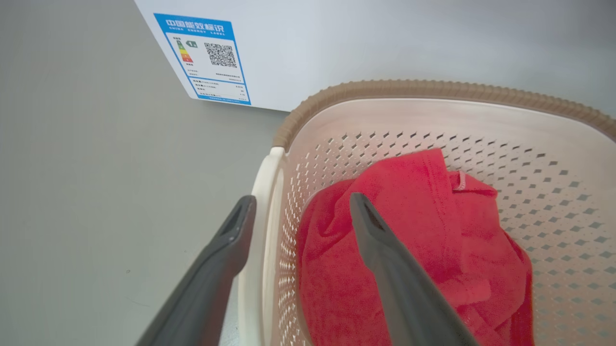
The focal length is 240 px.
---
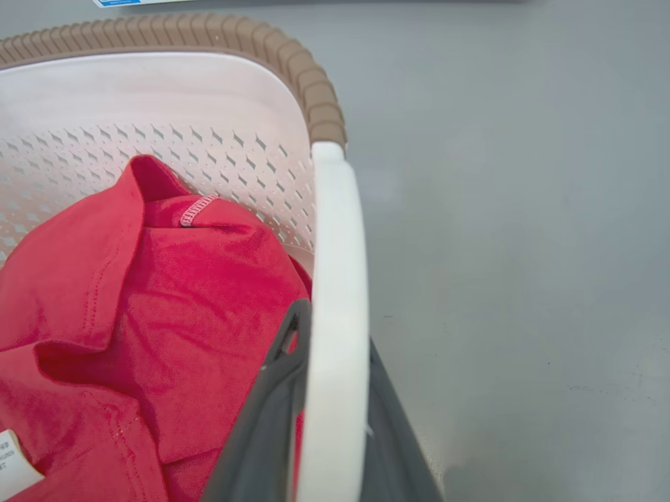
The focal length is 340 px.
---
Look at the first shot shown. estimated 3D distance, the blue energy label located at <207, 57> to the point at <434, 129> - 9.5 inches.
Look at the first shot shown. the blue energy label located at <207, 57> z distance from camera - 10.2 inches.
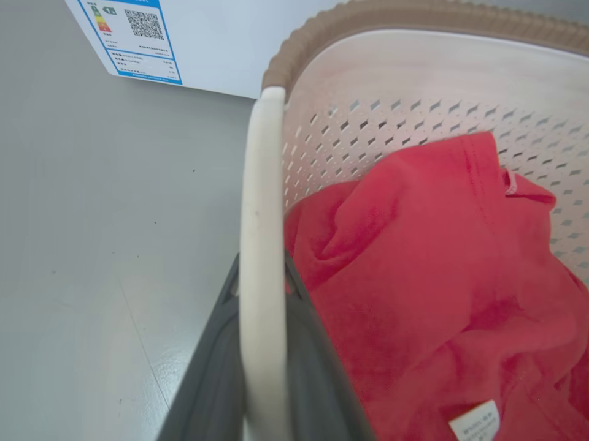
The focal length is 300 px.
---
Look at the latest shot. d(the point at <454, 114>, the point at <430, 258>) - 3.4 inches.
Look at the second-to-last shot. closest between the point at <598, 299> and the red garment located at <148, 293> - The red garment located at <148, 293>.
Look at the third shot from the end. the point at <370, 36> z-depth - 8.0 inches.
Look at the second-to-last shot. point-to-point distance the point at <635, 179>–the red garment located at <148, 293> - 17.2 inches.
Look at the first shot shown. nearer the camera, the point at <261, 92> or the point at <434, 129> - The point at <434, 129>.
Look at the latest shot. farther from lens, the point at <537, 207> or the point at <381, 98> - The point at <537, 207>.
